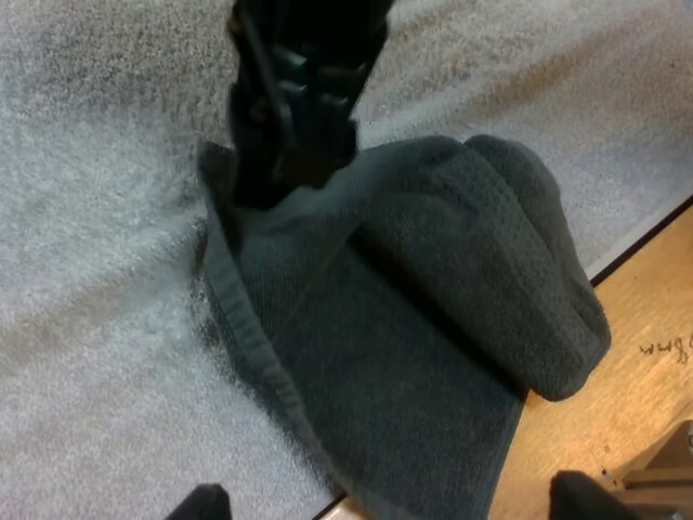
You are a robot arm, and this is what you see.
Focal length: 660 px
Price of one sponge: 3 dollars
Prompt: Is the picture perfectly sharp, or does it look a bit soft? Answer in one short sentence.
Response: The picture looks a bit soft rather than perfectly sharp.

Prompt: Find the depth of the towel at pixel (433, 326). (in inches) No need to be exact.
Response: 14

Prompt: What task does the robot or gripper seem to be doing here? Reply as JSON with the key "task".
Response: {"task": "handling or folding a dark grey cloth"}

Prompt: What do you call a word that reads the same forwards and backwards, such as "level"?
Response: A palindrome

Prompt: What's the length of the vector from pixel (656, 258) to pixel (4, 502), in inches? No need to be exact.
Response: 15

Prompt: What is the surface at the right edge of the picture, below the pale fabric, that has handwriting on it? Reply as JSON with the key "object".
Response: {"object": "light brown wooden surface"}

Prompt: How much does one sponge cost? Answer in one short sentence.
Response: One sponge costs 3 dollars.

